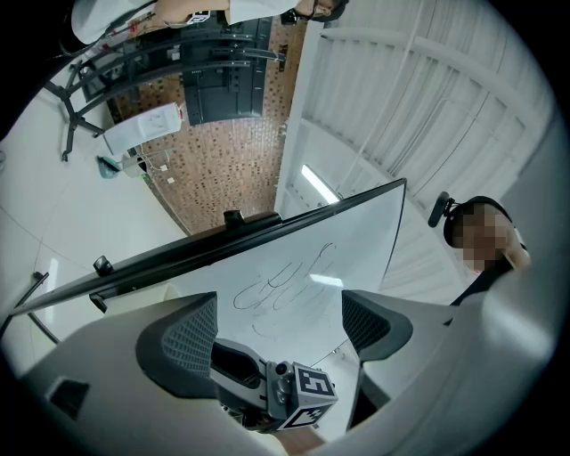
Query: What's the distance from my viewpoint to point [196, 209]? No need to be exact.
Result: about 245 cm
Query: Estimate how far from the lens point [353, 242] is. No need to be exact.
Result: about 31 cm
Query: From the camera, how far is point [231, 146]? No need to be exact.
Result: about 187 cm
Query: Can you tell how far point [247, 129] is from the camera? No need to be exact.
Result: about 178 cm
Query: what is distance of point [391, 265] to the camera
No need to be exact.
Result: about 166 cm
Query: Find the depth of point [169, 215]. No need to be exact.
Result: about 216 cm
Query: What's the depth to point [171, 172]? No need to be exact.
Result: about 164 cm
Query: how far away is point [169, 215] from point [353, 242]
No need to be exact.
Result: about 303 cm
